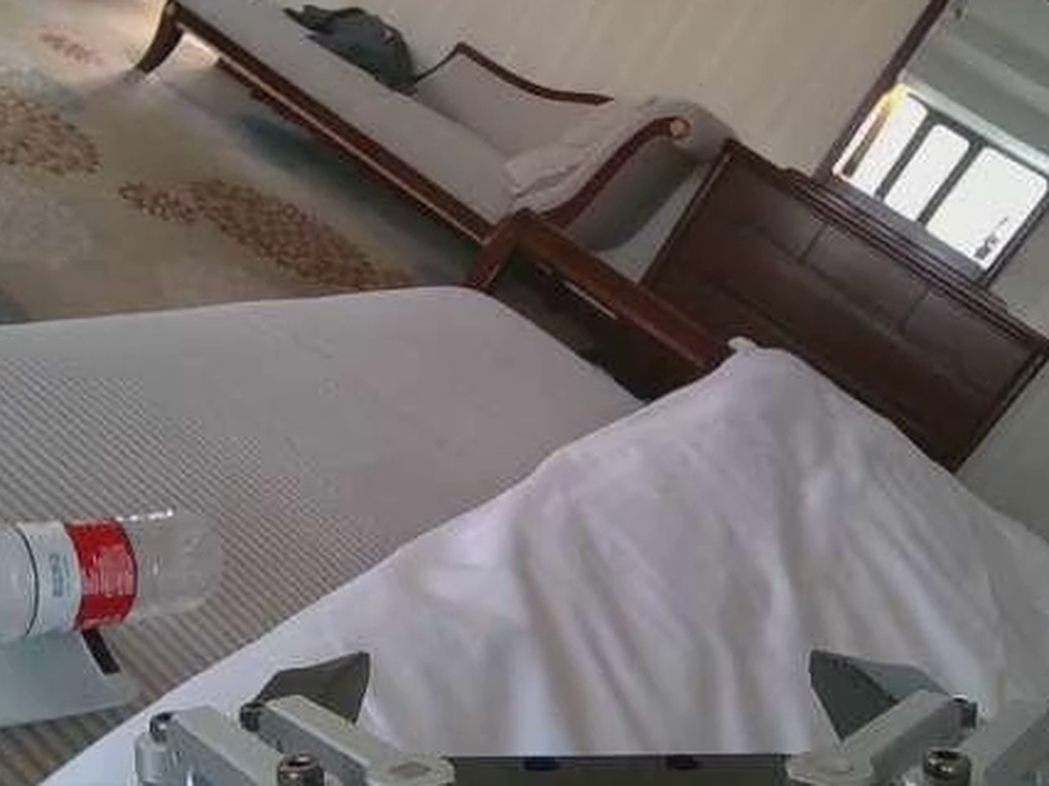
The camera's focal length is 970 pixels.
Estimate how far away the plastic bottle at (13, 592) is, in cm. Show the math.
Real span ≈ 5.8 cm
Edges: (4, 527), (20, 637)
Span in pixels = √((20 − 4)² + (637 − 527)²) = 111 px
Distance = focal length × real span / span in pixels = 970 × 5.8 / 111 = 50.7 cm
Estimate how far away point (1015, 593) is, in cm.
110.4
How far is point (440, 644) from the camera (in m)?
0.428
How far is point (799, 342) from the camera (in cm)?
301.2
